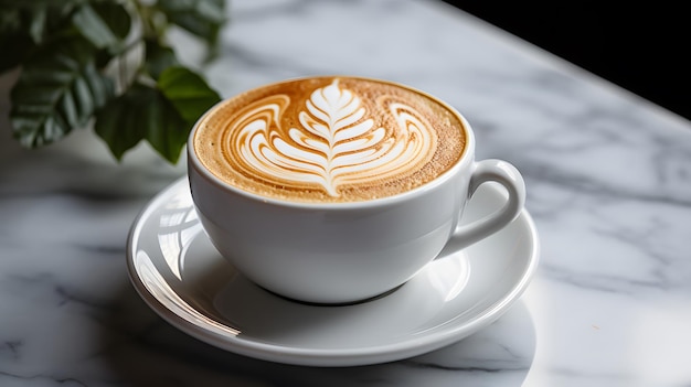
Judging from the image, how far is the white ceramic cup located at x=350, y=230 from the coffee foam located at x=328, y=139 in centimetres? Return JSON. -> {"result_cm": 5.5}
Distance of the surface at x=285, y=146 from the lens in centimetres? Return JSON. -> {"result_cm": 48.0}
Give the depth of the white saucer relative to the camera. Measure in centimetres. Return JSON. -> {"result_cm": 45.7}
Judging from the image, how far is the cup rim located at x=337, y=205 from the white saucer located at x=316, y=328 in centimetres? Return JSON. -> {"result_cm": 4.9}
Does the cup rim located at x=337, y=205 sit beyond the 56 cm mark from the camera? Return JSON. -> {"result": false}
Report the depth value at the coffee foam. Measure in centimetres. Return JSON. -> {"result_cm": 48.3}
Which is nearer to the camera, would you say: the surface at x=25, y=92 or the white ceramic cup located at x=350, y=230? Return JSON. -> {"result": "white ceramic cup located at x=350, y=230"}
